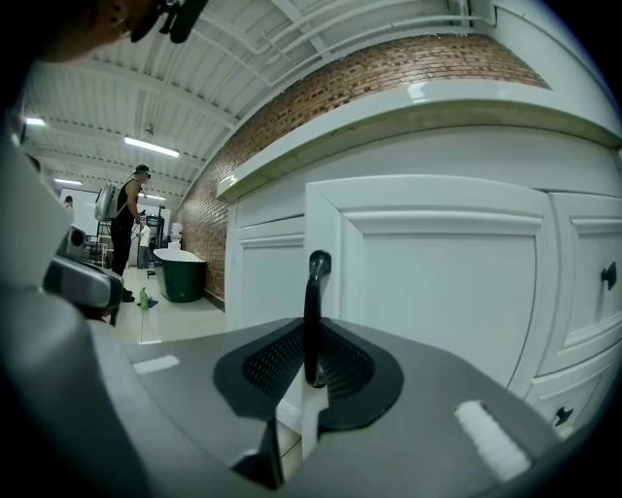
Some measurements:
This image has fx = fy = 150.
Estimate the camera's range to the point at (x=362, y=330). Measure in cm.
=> 8.0
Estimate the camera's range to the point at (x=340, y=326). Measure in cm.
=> 8.7
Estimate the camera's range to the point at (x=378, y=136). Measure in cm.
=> 16.4
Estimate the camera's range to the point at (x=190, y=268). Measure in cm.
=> 163.3
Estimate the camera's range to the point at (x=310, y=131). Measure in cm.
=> 18.9
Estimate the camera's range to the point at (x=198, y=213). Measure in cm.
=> 240.3
